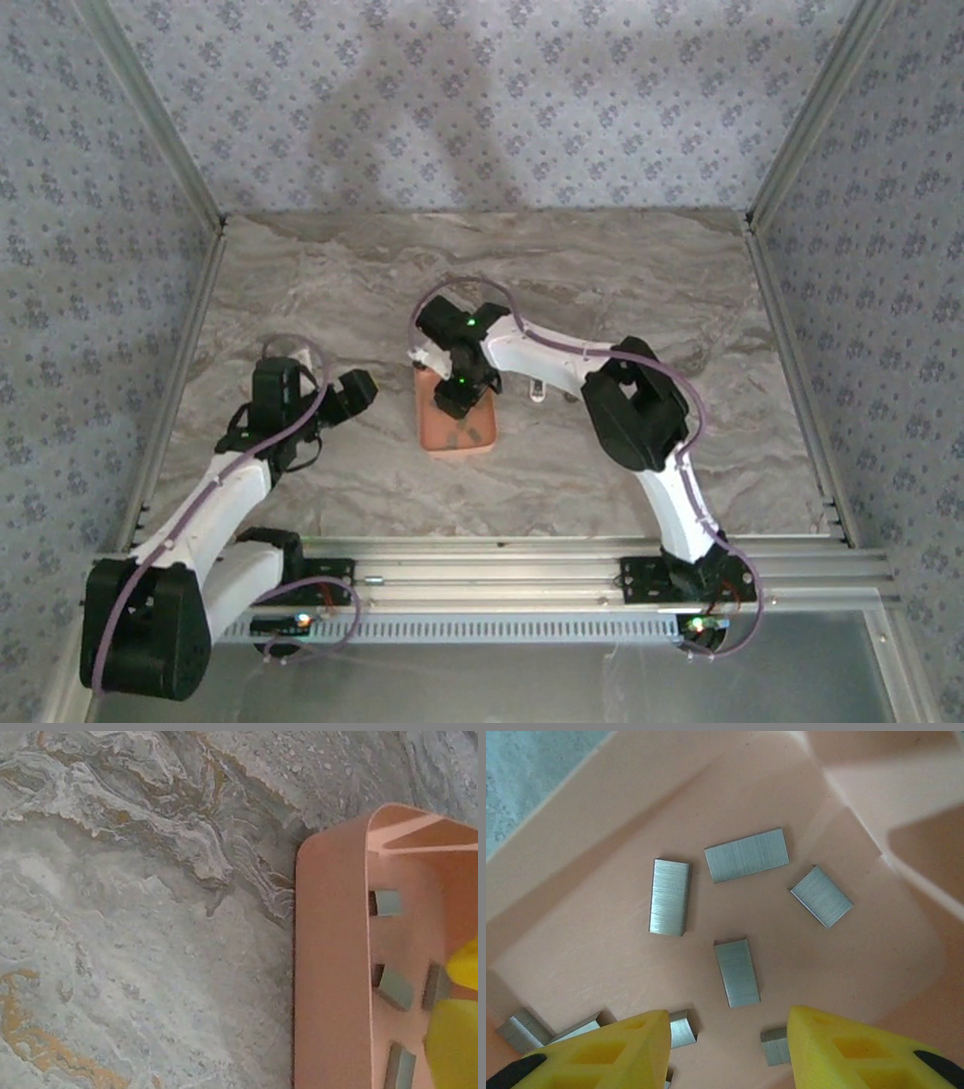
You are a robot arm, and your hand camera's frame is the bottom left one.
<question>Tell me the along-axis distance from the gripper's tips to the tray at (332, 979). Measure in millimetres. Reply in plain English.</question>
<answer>Roughly 83 mm.</answer>
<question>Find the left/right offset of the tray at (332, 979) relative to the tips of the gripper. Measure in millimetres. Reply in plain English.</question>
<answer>Probably 52 mm right.</answer>
